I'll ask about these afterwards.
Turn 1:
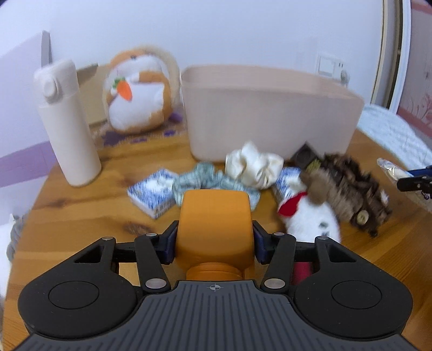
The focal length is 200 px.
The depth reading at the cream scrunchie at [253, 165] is 20.1 centimetres.
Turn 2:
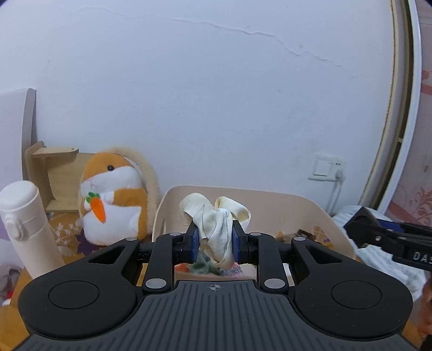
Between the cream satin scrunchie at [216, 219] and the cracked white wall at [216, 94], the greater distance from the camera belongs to the cracked white wall.
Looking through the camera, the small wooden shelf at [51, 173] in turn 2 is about 36.5 centimetres away.
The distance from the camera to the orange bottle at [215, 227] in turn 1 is 11.8 centimetres.
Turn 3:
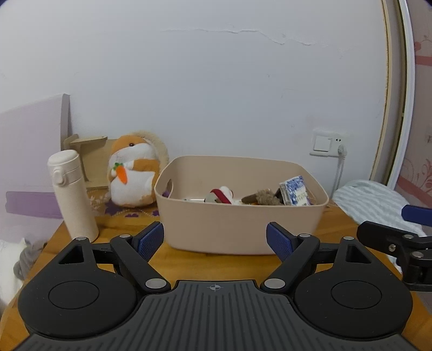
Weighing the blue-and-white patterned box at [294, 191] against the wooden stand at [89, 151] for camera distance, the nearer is the blue-and-white patterned box.
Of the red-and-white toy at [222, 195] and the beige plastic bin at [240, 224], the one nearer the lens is the beige plastic bin.
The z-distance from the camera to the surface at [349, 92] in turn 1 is 28.8 centimetres.
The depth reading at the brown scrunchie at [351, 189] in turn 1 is 19.9 centimetres.
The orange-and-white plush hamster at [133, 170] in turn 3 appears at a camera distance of 41.1 centimetres.
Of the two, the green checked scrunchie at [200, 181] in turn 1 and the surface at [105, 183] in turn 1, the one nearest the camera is the green checked scrunchie at [200, 181] in turn 1.
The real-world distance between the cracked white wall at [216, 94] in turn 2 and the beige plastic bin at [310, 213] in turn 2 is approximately 33.2 centimetres.
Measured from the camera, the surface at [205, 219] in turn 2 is 12.5 centimetres away.
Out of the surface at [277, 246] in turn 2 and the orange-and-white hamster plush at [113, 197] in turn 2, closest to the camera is the surface at [277, 246] in turn 2.
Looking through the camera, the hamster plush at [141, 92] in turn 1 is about 31.5 centimetres away.
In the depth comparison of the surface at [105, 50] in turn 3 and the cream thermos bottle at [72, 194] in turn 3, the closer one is the cream thermos bottle at [72, 194] in turn 3.
